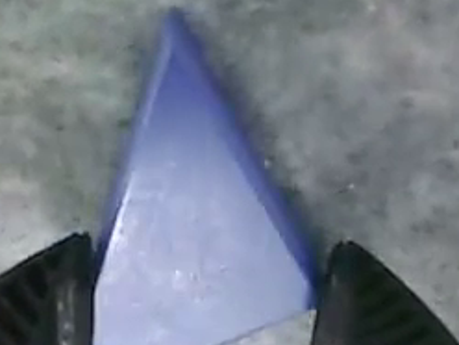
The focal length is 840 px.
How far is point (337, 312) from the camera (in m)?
0.110
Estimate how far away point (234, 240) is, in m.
0.115
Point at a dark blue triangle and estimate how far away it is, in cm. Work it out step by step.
Pixel: (206, 255)
Opposite edges: (109, 208), (314, 267)
Apparent size = √((314 - 109)² + (267 - 208)²) = 213 px
True size ≈ 3.0 cm
Distance from the camera = focal length × true size / apparent size = 840 × 3.0 / 213 = 11.8 cm
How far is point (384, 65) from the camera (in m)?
0.112
